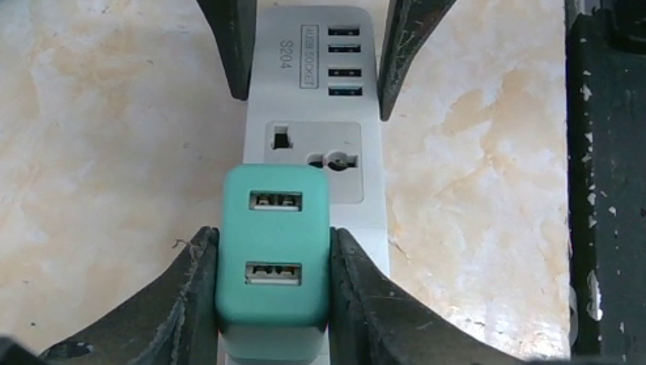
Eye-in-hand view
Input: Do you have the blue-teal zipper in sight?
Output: nope
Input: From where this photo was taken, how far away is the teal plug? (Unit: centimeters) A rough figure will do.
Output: It's 13 cm away.
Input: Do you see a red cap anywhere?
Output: nope
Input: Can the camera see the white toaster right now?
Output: nope
